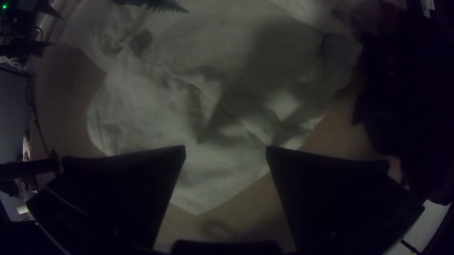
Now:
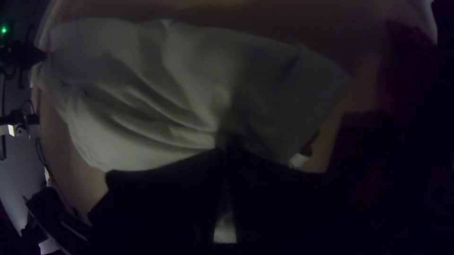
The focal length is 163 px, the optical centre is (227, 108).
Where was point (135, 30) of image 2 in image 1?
out of view
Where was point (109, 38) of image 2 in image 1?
out of view
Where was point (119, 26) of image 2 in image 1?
out of view
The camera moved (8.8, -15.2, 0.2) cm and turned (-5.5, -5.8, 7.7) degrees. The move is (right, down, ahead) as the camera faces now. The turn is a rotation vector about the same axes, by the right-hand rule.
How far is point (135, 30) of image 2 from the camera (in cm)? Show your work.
In image 1: out of view, so can't triangulate
Estimated depth ≈ 12.5 cm
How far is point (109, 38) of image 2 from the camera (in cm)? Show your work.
In image 1: out of view, so can't triangulate
Estimated depth ≈ 12.8 cm
